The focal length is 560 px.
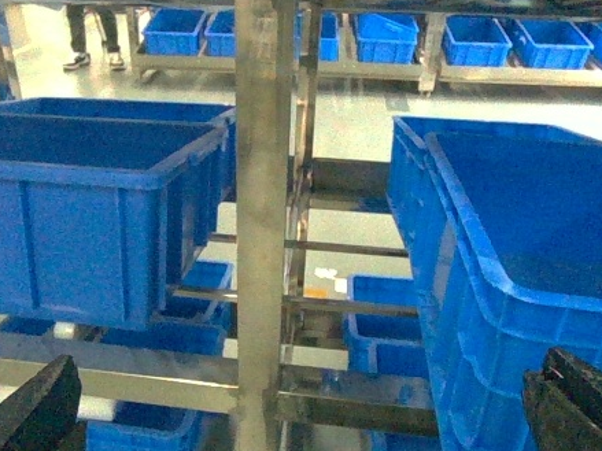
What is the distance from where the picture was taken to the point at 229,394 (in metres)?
0.521

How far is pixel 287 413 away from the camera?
52.8 cm

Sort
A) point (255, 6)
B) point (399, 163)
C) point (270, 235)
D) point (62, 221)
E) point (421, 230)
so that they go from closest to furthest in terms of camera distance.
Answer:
point (255, 6) → point (270, 235) → point (62, 221) → point (421, 230) → point (399, 163)

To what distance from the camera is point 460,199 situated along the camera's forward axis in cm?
49.4

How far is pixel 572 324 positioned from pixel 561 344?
0.015m

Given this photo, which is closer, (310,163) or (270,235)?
(270,235)

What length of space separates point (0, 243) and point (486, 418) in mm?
475

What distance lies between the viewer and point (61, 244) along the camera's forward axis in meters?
0.538

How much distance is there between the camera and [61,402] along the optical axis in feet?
0.292

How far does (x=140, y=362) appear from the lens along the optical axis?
53.5 cm

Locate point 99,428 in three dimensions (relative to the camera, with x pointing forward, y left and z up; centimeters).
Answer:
(76.5, 28.8, -29.2)

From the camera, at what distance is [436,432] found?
0.514 meters

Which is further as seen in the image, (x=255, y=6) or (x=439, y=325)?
(x=439, y=325)

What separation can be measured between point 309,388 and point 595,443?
1.501ft

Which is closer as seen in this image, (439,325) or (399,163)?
(439,325)

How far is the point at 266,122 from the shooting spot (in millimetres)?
386

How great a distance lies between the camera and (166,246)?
1.871ft

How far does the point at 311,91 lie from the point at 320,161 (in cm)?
17.7

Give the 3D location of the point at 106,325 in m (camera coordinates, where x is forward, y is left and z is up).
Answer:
(0.568, 0.205, -0.106)

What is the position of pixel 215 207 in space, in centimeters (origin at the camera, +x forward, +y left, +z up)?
(86.0, 13.4, 2.7)

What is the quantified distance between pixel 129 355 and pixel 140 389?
0.122ft

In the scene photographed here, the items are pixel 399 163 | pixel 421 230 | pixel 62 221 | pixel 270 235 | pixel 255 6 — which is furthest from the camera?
pixel 399 163

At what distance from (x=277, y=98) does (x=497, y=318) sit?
204 mm
